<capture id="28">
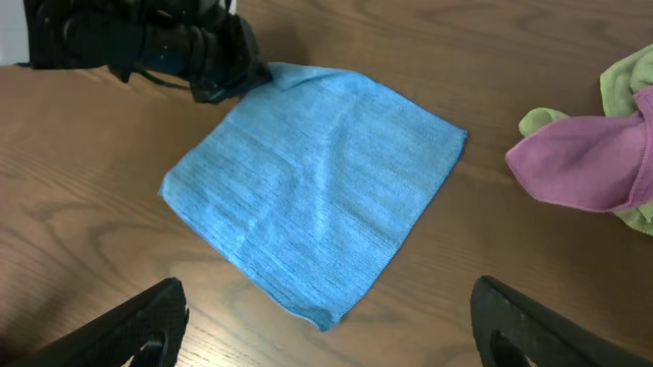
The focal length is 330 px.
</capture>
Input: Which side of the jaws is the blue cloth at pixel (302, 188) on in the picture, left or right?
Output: left
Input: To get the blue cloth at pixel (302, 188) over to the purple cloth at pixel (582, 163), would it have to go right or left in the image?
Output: right
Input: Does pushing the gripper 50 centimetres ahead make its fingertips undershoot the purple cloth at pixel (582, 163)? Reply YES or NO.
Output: NO.
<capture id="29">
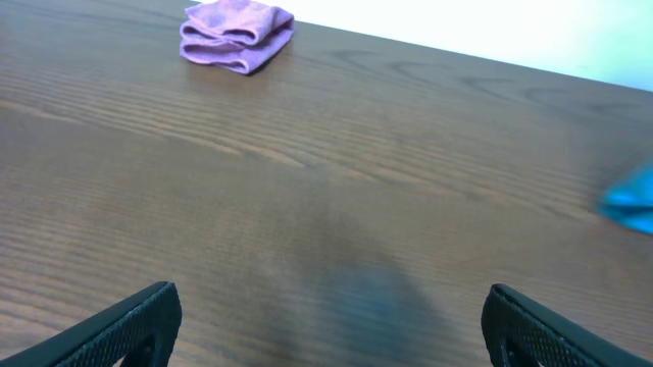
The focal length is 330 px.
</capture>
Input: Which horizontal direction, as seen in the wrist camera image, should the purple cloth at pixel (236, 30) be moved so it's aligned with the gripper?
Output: right
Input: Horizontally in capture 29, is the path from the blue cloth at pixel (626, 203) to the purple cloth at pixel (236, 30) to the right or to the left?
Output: left
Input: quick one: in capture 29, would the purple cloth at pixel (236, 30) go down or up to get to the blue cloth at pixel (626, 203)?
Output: down
